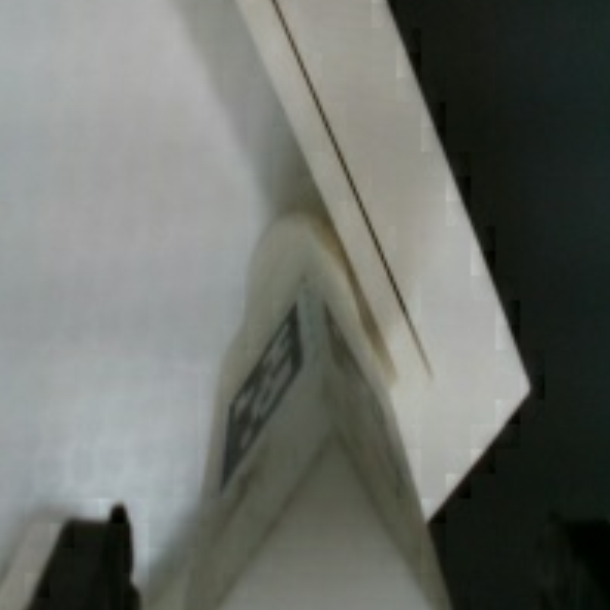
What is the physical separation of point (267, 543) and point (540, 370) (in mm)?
131

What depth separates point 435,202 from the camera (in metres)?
0.13

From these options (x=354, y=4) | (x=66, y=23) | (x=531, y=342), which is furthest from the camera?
(x=531, y=342)

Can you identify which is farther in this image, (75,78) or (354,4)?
(75,78)

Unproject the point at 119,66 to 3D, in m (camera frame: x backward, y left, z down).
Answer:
(-0.140, 0.053, -0.039)

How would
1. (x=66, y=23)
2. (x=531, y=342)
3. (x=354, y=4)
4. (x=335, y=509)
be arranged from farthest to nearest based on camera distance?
(x=531, y=342), (x=66, y=23), (x=354, y=4), (x=335, y=509)

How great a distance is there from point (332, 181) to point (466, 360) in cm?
4.7

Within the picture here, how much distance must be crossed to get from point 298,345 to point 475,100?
89 mm

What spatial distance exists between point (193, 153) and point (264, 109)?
0.02 meters

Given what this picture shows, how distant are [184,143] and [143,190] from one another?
1.5 cm

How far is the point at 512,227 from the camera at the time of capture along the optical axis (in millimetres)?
157

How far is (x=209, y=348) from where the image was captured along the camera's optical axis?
0.16 meters

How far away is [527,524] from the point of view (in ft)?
0.59

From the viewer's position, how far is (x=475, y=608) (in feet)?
0.60

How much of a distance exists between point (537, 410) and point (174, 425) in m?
0.12

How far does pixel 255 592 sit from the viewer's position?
0.07 m

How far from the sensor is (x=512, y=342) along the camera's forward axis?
13.5cm

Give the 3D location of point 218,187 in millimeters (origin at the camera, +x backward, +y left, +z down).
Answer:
(-148, 26, -20)

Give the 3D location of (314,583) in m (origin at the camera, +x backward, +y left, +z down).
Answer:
(-0.069, -0.001, 0.022)

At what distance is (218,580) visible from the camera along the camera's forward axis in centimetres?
7.2

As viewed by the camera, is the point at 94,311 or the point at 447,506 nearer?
the point at 94,311

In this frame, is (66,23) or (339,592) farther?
(66,23)

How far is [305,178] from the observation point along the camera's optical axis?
149 millimetres
